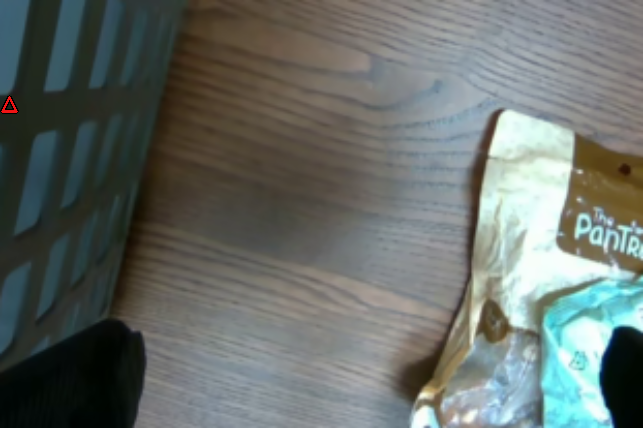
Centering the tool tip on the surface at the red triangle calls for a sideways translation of eight centimetres left.
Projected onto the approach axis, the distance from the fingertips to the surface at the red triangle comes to three centimetres.
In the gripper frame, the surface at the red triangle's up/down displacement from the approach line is four centimetres up.
